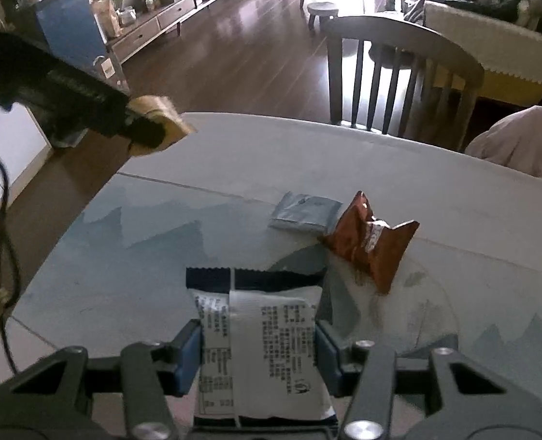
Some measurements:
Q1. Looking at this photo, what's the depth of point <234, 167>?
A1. about 531 mm

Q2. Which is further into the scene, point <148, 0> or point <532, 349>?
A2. point <148, 0>

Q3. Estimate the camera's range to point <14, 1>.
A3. about 1421 mm

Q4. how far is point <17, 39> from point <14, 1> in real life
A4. about 2292 mm

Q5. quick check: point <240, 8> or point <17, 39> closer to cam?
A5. point <17, 39>

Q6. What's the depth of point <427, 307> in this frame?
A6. about 363 mm

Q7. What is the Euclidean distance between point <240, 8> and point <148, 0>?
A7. about 1141 mm

